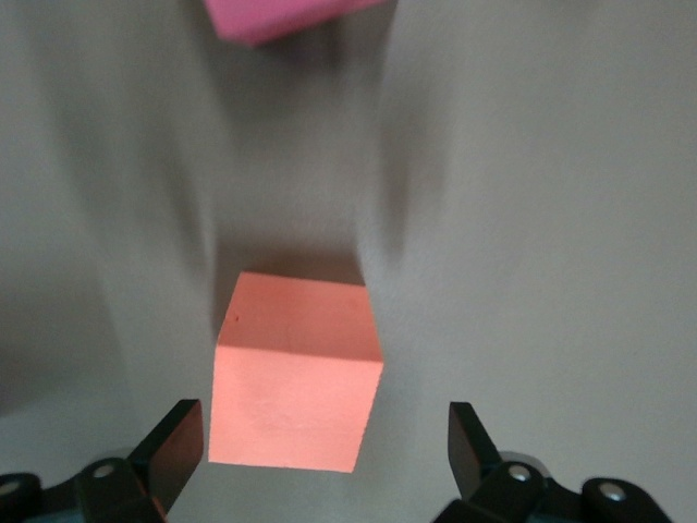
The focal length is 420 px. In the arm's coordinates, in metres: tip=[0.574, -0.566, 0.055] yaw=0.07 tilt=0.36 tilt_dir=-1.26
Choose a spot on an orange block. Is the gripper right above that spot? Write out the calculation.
Orange block: pixel (296, 371)
Going straight down, the gripper lands at: (325, 424)
Offset right in the image ≈ -0.009 m
Offset up in the image ≈ 0.027 m
Image right, in the arm's axes = (cos(yaw), sin(yaw)) = (cos(0.07), sin(0.07)) = (0.998, 0.070)
Image up, in the arm's axes = (-sin(yaw), cos(yaw)) = (-0.070, 0.998)
Move = offset right × image right + offset up × image up = -0.009 × (0.998, 0.070) + 0.027 × (-0.070, 0.998) = (-0.011, 0.026) m
Target = tip + move = (0.574, -0.566) + (-0.011, 0.026) = (0.563, -0.540) m
Length of the move = √((-0.011)² + 0.026²) = 0.028 m
Lined up (within 0.02 m)? 0.028 ≥ 0.02, so no
